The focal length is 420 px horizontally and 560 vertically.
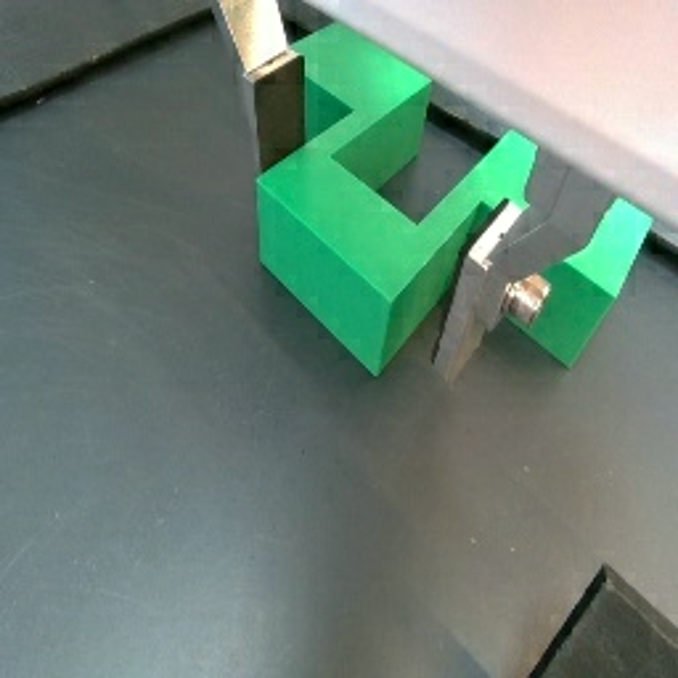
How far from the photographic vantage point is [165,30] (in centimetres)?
24.8

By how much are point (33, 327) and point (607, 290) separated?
0.196 metres

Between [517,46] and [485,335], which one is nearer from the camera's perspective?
[517,46]

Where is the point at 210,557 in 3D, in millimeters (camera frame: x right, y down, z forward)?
(-33, 45, 114)

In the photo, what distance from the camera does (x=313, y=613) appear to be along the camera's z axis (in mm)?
110

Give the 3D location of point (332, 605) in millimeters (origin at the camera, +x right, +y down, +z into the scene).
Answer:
(0, 53, 111)

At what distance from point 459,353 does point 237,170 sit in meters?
0.127

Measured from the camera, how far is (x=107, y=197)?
0.595 feet

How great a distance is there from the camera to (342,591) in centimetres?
11.3

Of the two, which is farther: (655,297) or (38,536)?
(655,297)

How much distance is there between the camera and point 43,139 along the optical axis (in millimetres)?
198

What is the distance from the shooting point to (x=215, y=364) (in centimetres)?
14.5

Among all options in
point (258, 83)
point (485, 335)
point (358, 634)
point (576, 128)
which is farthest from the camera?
point (485, 335)

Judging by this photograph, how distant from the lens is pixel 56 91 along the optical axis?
0.218 metres

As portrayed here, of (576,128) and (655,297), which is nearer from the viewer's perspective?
(576,128)

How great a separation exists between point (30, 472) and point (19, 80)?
163 millimetres

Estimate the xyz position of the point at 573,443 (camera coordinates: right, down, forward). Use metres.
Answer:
(0.083, 0.026, 0.140)

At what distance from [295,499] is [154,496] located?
0.041 metres

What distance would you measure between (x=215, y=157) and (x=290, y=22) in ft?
0.385

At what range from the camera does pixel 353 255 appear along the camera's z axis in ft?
0.431

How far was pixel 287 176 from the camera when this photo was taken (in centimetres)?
14.9

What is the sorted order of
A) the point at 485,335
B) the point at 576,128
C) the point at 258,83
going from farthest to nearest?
the point at 485,335, the point at 258,83, the point at 576,128

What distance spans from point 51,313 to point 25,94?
0.378 feet
